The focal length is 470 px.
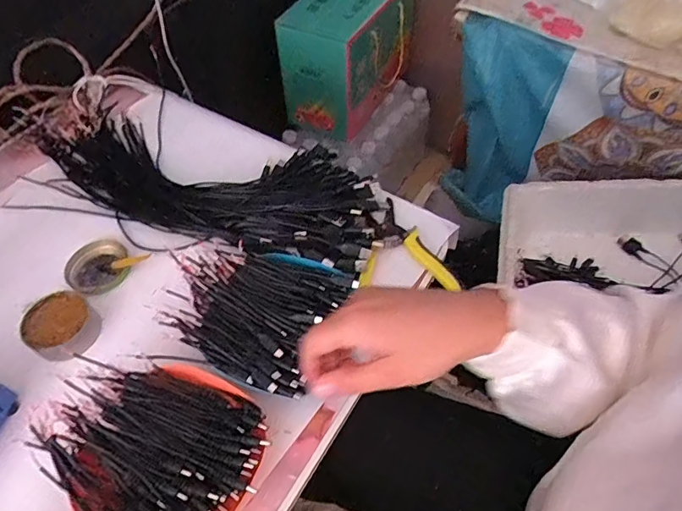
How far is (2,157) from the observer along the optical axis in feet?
1.953

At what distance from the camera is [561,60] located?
0.720m

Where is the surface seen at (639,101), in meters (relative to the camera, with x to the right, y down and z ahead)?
(0.436, -0.226, 0.691)

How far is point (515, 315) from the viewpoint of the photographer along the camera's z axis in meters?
0.318

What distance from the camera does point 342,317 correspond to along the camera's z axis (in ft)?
1.058

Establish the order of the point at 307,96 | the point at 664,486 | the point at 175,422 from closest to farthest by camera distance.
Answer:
the point at 664,486
the point at 175,422
the point at 307,96

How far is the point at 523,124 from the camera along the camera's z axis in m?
0.827

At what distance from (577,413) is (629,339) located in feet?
0.228

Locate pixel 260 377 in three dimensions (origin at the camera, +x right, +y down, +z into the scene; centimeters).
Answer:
(-7.0, 10.6, 40.9)

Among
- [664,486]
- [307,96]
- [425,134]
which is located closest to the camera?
[664,486]

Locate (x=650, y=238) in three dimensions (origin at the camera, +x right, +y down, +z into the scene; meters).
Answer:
(0.493, -0.028, 0.754)

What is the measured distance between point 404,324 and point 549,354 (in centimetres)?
10.0

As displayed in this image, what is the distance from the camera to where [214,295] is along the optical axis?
0.450m

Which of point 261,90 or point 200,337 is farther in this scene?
point 261,90

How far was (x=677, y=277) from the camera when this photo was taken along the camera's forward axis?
700 millimetres

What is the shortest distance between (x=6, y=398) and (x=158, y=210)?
238 millimetres

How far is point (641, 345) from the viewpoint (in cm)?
32.0

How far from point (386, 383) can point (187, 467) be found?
17.6cm

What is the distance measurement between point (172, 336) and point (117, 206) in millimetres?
215

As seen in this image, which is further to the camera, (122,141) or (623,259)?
(623,259)

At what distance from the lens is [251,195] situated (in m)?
0.539

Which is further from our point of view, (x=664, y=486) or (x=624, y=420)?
(x=624, y=420)

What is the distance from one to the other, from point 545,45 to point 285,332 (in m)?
0.601
